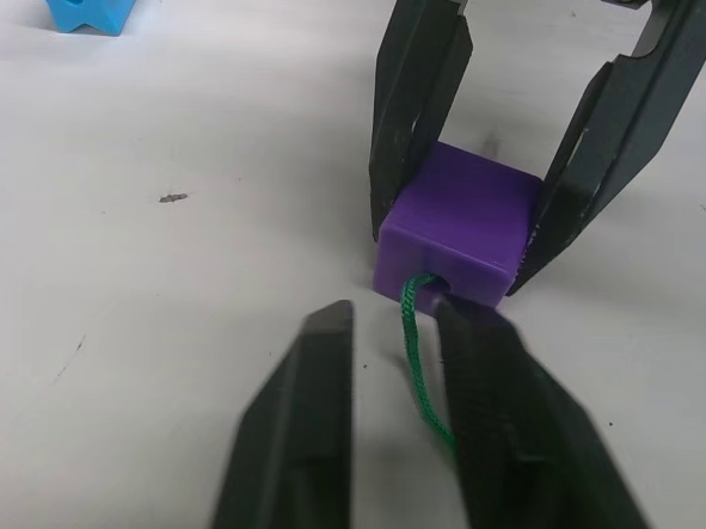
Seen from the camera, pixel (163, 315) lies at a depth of 12 cm.
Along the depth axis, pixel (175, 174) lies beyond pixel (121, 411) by 3 cm.
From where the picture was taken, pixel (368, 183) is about 14 cm away.
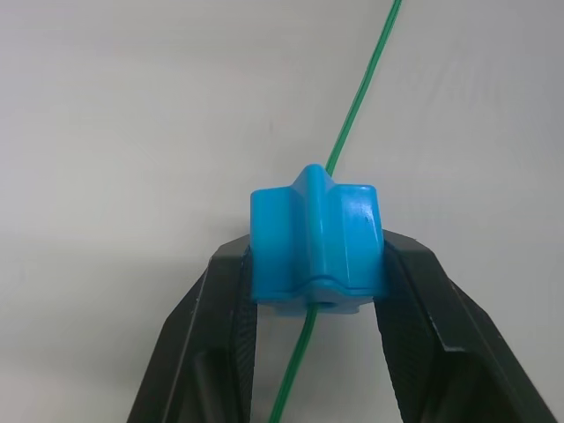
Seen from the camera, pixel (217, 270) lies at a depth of 7 cm.
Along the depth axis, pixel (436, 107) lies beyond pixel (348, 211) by 7 cm.
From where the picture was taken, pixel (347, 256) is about 8 cm away.
